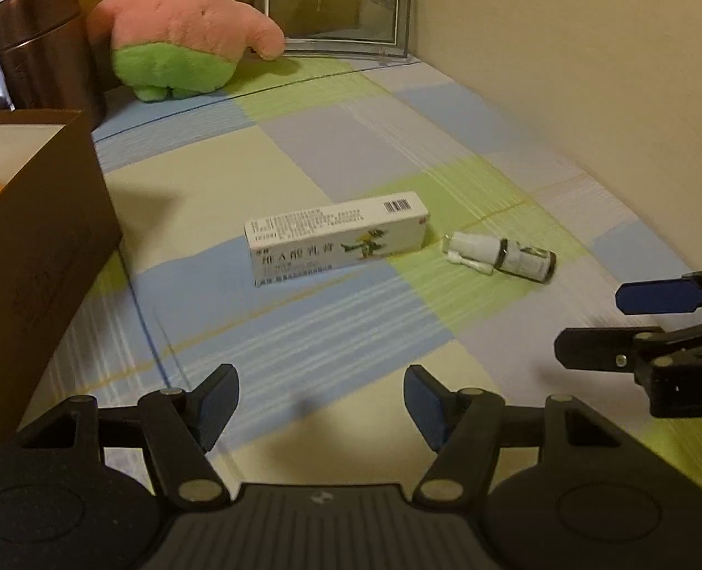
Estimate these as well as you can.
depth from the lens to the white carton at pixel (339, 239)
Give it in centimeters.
Approximately 26.7 cm
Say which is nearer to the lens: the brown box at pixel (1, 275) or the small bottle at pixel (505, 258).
The brown box
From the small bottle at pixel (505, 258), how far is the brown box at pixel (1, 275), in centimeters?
Approximately 32.6 cm
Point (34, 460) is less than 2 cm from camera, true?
No
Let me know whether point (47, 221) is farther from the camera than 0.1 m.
Yes
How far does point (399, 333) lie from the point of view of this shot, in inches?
Approximately 10.4 in
